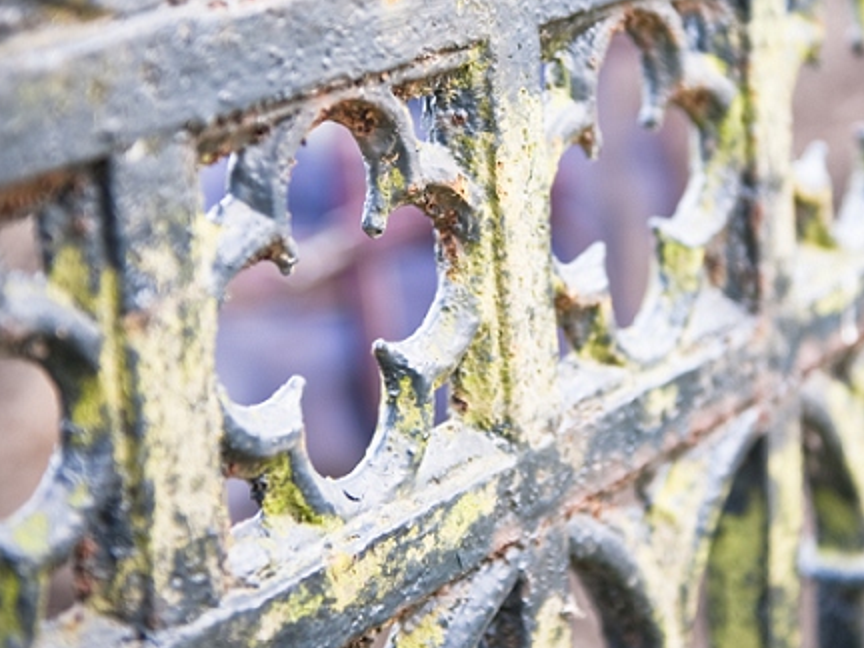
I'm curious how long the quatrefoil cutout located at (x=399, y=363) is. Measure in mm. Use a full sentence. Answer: The object referred to as the quatrefoil cutout located at (x=399, y=363) is roughly 110 millimeters long.
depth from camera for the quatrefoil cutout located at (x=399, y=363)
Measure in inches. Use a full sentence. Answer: Relative to the camera, the quatrefoil cutout located at (x=399, y=363) sits at a depth of 21.2 inches.
